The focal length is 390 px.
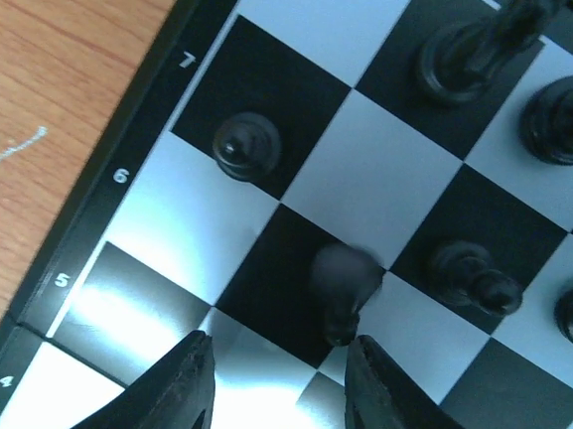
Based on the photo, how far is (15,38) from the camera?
0.346 feet

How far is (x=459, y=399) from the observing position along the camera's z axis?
100 mm

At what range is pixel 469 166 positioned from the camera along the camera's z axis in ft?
0.305

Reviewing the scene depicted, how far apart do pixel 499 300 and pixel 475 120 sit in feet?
0.139

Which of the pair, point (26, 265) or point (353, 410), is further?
point (26, 265)

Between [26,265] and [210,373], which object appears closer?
[210,373]

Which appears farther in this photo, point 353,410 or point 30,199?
point 30,199

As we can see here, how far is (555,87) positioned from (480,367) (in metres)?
0.069

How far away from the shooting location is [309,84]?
0.091 m

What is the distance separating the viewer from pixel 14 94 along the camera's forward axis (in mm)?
107

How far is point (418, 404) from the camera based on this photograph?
60 millimetres

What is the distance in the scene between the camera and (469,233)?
0.312 ft

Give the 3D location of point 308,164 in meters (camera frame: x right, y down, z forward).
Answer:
(0.005, -0.012, 0.093)

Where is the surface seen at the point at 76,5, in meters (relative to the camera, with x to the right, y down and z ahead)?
(-0.057, -0.057, 0.104)

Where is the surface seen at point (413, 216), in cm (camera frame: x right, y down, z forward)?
(3.1, 0.1, 9.5)

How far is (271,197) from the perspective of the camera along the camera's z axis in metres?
0.094

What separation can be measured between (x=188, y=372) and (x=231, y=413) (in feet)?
0.125

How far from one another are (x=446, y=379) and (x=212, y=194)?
3.00 inches

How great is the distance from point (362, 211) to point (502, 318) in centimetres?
4.5

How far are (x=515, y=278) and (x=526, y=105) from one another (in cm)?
4.1

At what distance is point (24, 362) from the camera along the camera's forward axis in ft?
0.331
